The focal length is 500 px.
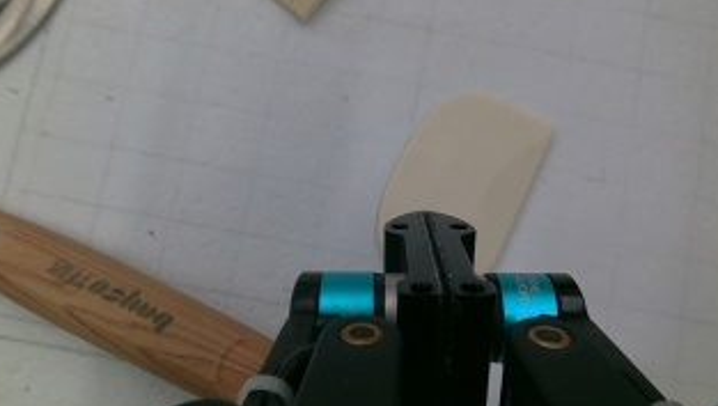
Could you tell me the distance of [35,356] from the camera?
0.514ft

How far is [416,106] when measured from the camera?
0.17 m

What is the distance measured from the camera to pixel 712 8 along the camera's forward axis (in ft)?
0.55

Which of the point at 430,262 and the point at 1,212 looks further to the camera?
the point at 1,212

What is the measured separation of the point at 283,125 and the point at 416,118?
4.4cm

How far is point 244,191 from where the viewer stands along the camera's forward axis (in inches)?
6.42

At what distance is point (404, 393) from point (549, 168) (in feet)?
0.36

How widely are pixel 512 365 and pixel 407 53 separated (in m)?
0.12

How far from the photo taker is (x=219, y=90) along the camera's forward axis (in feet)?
0.55

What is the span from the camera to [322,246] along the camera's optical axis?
0.16 meters

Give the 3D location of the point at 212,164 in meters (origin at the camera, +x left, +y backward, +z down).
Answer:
(0.048, -0.165, -0.012)

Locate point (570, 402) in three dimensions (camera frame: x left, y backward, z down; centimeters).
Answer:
(-2.4, -5.5, 2.3)

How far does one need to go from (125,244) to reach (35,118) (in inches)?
2.06

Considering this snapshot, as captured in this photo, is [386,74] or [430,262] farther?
[386,74]

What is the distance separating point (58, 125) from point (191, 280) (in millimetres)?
68

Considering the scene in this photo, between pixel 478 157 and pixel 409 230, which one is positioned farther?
pixel 478 157

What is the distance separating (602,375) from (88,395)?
15.4 centimetres

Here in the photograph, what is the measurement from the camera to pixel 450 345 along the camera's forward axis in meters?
0.07

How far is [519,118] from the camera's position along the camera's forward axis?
0.16 metres

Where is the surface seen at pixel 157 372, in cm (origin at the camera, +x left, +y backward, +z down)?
(5.6, -13.7, 4.7)

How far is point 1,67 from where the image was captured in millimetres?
171
